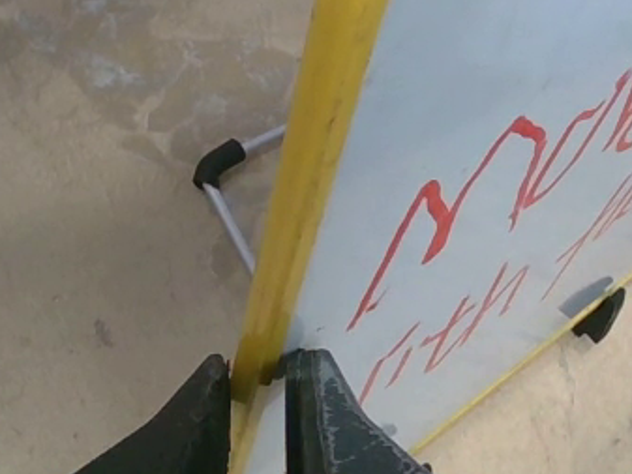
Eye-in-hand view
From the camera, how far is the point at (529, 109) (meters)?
0.133
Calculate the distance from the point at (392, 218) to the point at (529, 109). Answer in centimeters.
3.1
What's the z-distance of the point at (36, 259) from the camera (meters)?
0.299
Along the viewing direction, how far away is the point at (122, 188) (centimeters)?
32.2
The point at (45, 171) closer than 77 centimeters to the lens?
yes
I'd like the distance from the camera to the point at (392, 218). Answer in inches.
4.9
